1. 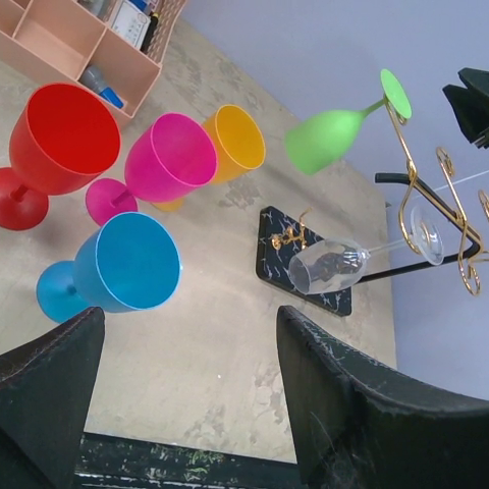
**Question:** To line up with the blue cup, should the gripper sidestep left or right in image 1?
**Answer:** left

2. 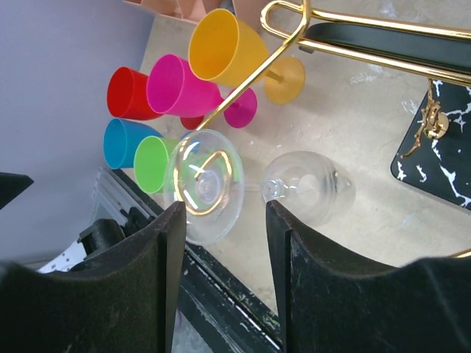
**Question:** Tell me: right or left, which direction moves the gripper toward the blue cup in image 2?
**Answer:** left

